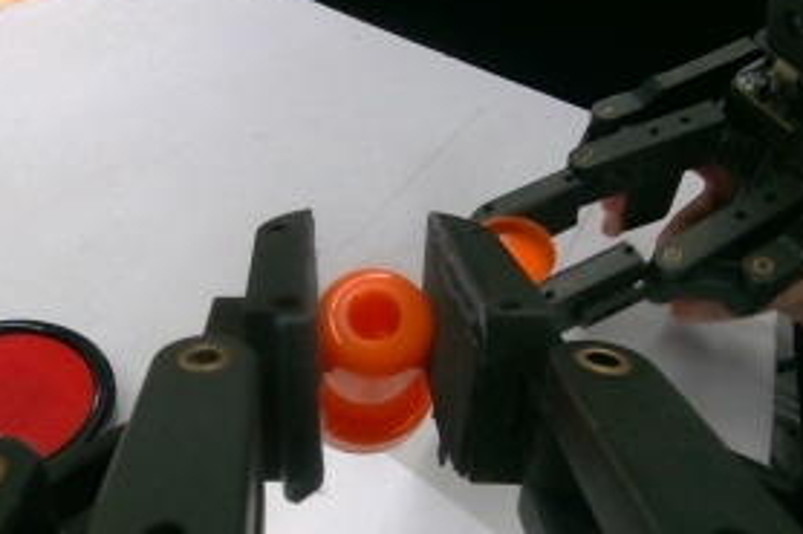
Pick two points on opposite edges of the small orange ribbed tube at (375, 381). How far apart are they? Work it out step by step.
True size ≈ 3.1 cm
Opposite edges: (375, 269), (375, 451)
Size in the image = 451 - 269 = 182 px
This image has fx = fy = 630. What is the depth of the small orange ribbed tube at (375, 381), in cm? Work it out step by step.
Depth = focal length * true size / size in the image = 630 * 3.1 / 182 = 10.7 cm
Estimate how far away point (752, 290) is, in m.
0.171
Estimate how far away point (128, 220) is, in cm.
28.7
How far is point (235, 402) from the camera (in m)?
0.068
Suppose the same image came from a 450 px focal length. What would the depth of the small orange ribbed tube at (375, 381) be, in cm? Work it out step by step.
Depth = focal length * true size / size in the image = 450 * 3.1 / 182 = 7.7 cm
